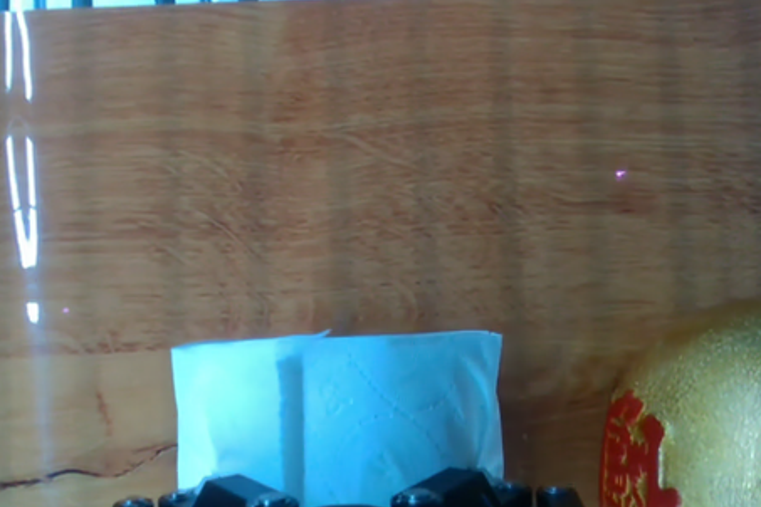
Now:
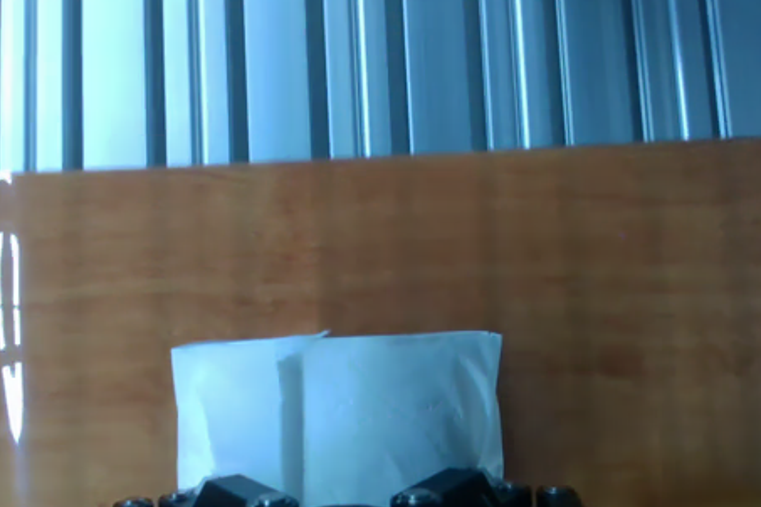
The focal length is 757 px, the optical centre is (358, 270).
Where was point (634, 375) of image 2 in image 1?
[646, 216]
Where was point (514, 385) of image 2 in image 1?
[524, 224]
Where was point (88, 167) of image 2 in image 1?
[97, 3]
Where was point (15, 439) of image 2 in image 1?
[27, 269]
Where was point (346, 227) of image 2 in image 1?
[356, 65]
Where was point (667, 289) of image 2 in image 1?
[683, 130]
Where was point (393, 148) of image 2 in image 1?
out of view
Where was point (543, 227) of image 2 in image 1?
[557, 67]
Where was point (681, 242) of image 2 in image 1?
[698, 83]
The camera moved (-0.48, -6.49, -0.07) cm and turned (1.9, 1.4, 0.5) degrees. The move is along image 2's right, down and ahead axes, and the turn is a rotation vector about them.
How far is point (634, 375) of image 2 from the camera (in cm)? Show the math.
Match in image 1: (646, 216)
Lens distortion: small
With the camera's turn undone = (646, 216) rotated by (-1.9, -1.4, -0.5) degrees = (624, 239)
Disparity in y = 239 − 375 = -136 px
Pixels from centre = 239 − 270 = -31 px
Depth = (focal length × move down − pixels from centre × move ahead) ÷ disparity = (757 × (-6.49) − (-31) × (-0.07)) ÷ (-136) = (-4912.93 − 2.17) ÷ (-136) = -4915.1 ÷ (-136) = 36.1 cm
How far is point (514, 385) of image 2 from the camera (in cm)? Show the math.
Match in image 1: (524, 224)
Lens distortion: small
With the camera's turn undone = (524, 224) rotated by (-1.9, -1.4, -0.5) degrees = (504, 248)
Disparity in y = 248 − 385 = -137 px
Pixels from centre = 248 − 270 = -22 px
Depth = (focal length × move down − pixels from centre × move ahead) ÷ disparity = (757 × (-6.49) − (-22) × (-0.07)) ÷ (-137) = (-4912.93 − 1.54) ÷ (-137) = -4914.47 ÷ (-137) = 35.9 cm
